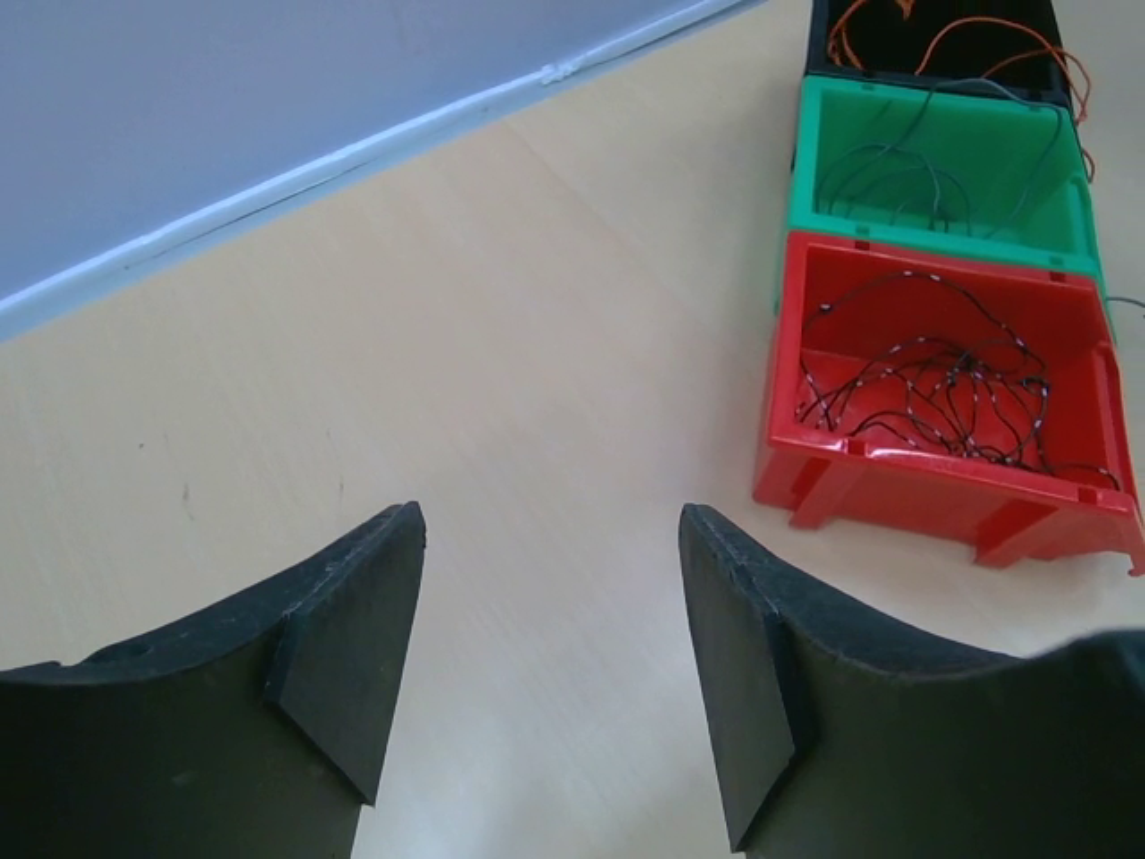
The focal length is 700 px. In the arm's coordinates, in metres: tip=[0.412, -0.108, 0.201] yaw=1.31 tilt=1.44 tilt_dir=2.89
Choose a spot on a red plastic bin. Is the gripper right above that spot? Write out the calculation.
Red plastic bin: at (820, 473)
Where the gripper would land: (580, 696)
Gap right in the image ~ 0.105 m
Gap up in the image ~ 0.080 m
Image right, in the arm's axes = (cos(yaw), sin(yaw)) = (cos(1.31), sin(1.31)) = (0.258, 0.966)
Image up, in the arm's axes = (-sin(yaw), cos(yaw)) = (-0.966, 0.258)
Move = gap right * image right + gap up * image up = 0.105 * (0.258, 0.966) + 0.080 * (-0.966, 0.258) = (-0.050, 0.122) m
Goal = tip + move = (0.412, -0.108) + (-0.050, 0.122) = (0.362, 0.014) m
Length of the move = sqrt((-0.050)**2 + 0.122**2) = 0.132 m
Lined up (within 0.02 m)? 0.132 >= 0.02, so no
